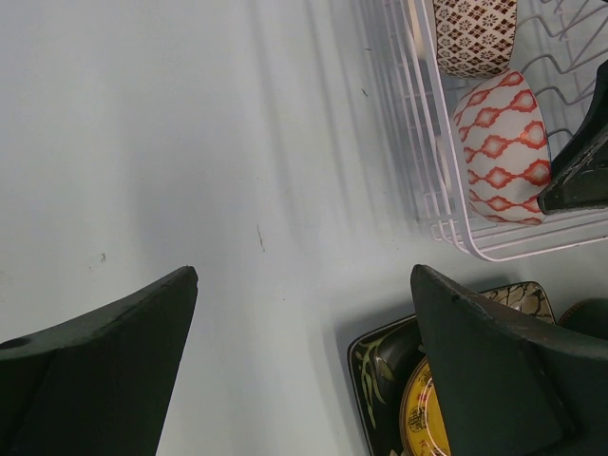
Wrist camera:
1. Given the dish rack at pixel (560, 47) and the red-patterned bowl at pixel (497, 119), return the one farther from the camera.
A. the dish rack B. the red-patterned bowl
A. the dish rack
2. dist the dish rack at pixel (560, 47) to the yellow plate at pixel (421, 422)?
A. 66 centimeters B. 40 centimeters
B. 40 centimeters
3. Depth reading at the yellow plate at pixel (421, 422)?
A. 67 centimeters B. 34 centimeters
B. 34 centimeters
4. Need the red-patterned bowl at pixel (497, 119)'s length.
A. 6 centimeters B. 11 centimeters
B. 11 centimeters
